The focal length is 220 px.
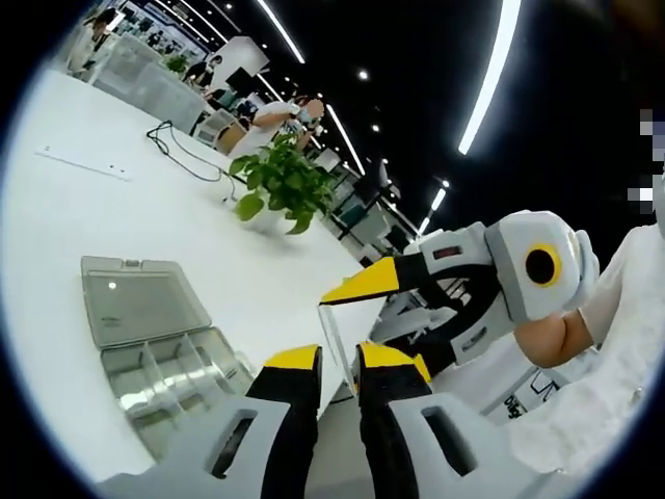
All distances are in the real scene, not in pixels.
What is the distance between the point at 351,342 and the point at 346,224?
1.598 metres

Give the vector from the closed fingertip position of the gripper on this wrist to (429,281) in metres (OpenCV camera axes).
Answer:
(0.055, -0.038, 0.013)

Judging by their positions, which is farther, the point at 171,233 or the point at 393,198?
the point at 393,198

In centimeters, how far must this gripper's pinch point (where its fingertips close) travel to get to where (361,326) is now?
66.7

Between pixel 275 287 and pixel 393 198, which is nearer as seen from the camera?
pixel 275 287

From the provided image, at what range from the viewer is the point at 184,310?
0.224 meters

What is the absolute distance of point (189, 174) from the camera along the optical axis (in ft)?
1.835

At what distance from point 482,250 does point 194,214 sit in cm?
54.8

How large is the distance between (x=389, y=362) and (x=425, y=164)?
469.5 cm

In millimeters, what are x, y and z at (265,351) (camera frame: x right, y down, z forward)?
(-118, 172, 320)

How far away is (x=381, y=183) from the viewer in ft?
6.830

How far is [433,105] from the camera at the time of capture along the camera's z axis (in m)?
2.556

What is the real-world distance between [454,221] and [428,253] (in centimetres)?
547.5

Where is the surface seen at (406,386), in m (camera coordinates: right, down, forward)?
(0.025, 0.049, 0.063)

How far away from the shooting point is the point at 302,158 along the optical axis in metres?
0.641

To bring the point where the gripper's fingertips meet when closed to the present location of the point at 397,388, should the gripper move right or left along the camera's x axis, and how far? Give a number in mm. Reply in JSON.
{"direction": "right", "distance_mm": 18}

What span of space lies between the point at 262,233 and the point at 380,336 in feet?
3.322

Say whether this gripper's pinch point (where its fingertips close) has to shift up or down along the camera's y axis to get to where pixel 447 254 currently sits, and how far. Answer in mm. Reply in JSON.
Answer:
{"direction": "up", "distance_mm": 54}

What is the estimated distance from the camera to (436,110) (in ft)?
8.537

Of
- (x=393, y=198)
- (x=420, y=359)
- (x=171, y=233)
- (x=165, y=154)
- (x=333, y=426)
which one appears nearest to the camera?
(x=420, y=359)

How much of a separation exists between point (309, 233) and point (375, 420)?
1207 millimetres

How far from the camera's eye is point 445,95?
7.271ft

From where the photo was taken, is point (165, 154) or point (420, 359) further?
point (165, 154)

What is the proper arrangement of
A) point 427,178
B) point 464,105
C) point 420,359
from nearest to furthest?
point 420,359
point 464,105
point 427,178

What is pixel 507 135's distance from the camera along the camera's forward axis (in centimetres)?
183.7

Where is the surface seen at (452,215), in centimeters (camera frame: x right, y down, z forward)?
(276.0, -77.2, 466.0)

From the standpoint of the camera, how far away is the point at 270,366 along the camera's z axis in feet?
0.267
